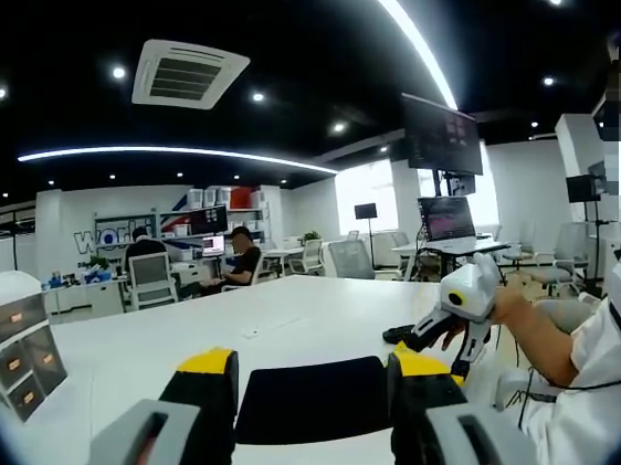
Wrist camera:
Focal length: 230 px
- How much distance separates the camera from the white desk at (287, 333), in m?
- 0.587 m
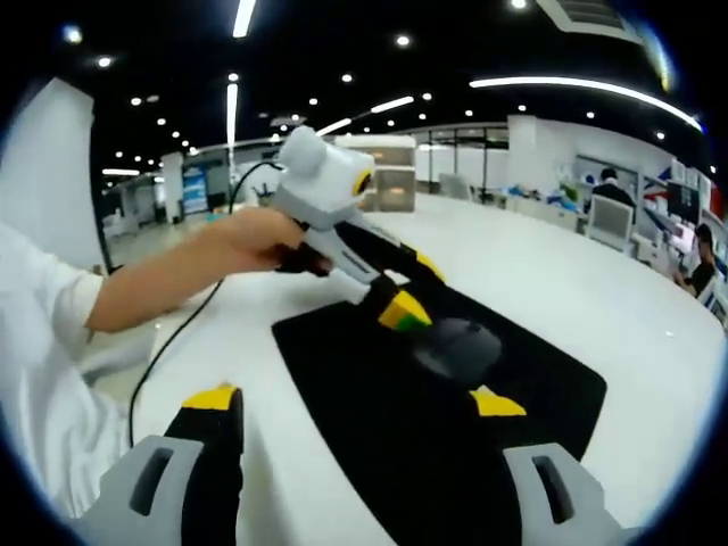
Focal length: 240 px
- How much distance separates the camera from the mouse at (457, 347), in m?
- 0.143 m
